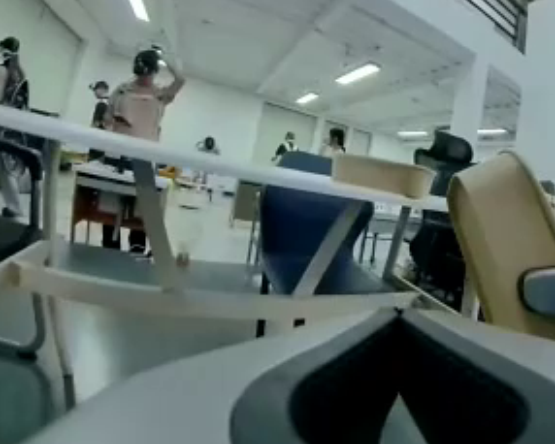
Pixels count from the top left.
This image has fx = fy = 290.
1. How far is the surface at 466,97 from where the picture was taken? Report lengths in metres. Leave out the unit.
2.323
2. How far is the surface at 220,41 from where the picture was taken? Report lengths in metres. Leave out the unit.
4.201
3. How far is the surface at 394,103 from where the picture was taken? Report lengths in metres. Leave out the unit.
4.433
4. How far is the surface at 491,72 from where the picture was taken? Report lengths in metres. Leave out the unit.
2.330
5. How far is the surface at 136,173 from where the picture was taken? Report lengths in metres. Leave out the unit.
0.582
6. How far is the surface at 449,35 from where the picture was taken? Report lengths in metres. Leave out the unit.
2.017
